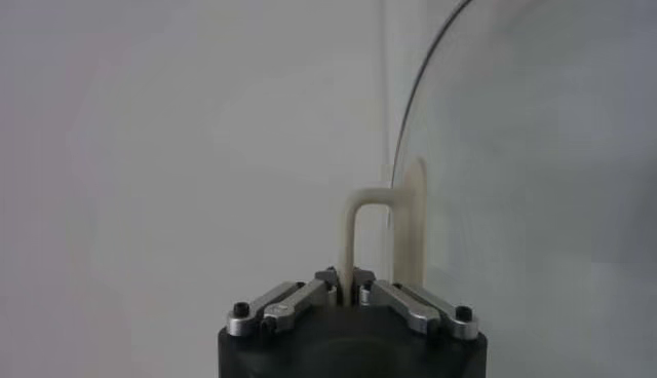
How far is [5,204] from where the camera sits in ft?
1.698

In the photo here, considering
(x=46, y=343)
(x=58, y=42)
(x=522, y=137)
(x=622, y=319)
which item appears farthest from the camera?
(x=46, y=343)

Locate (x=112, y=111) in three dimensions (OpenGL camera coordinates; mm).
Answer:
(-335, 122, -515)

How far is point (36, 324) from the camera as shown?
0.538 m

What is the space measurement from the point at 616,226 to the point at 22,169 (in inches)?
28.38

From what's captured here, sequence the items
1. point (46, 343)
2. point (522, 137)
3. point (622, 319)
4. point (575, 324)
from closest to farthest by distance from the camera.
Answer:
point (622, 319) → point (575, 324) → point (522, 137) → point (46, 343)

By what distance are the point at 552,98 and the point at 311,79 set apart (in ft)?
1.196

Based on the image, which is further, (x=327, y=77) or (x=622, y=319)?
(x=327, y=77)

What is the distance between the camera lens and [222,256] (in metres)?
0.550

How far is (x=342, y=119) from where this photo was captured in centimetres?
54.3

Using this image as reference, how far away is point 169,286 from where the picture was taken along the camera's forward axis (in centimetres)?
54.8

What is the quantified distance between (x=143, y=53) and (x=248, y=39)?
0.162 meters

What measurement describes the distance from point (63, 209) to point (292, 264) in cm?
37.0

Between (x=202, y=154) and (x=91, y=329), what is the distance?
340 millimetres

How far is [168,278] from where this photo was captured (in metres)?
0.547

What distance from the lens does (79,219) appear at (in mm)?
528

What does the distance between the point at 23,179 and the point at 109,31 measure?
0.864ft

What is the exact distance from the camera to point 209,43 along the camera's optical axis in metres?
0.515

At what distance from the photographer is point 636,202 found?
0.641 feet

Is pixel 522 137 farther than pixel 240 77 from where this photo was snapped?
No

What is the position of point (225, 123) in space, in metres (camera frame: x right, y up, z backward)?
(-0.165, 0.105, -0.530)

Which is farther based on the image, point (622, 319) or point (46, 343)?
point (46, 343)

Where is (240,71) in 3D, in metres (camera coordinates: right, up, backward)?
(-0.139, 0.185, -0.523)
